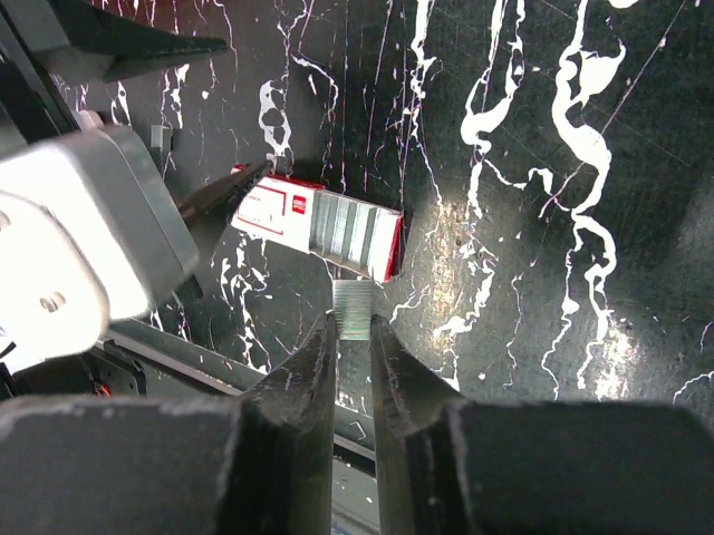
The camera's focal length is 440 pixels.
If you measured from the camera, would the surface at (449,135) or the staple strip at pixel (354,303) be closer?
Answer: the staple strip at pixel (354,303)
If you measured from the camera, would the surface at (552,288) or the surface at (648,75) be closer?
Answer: the surface at (648,75)
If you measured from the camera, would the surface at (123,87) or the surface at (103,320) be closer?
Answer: the surface at (103,320)
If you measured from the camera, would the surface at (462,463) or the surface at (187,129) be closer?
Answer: the surface at (462,463)
